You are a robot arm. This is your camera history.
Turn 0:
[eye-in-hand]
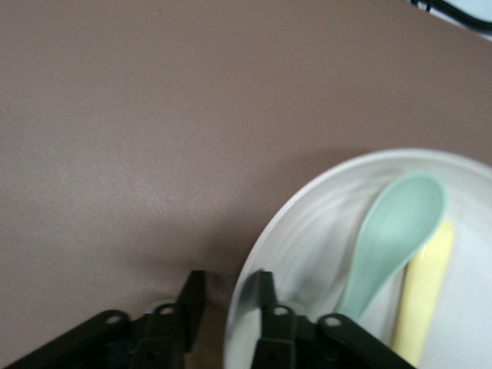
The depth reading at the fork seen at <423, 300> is 0.160 meters.
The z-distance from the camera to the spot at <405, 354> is 0.158 meters.
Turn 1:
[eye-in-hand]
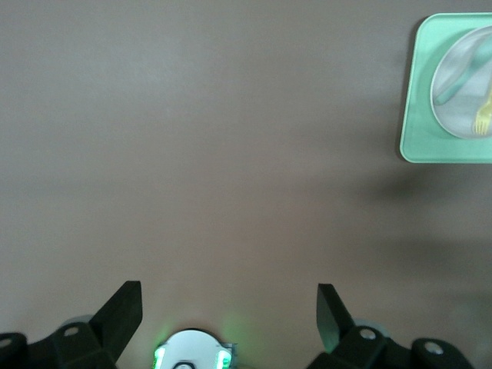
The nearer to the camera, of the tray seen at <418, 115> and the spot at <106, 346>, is the spot at <106, 346>.
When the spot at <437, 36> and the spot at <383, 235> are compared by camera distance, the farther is the spot at <383, 235>.
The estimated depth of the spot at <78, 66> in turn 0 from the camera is 0.173 meters.
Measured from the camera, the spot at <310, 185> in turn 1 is 0.618 meters away.
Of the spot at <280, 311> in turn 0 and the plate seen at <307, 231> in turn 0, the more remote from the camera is the plate seen at <307, 231> in turn 0.
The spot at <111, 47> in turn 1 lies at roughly 0.549 meters from the camera.
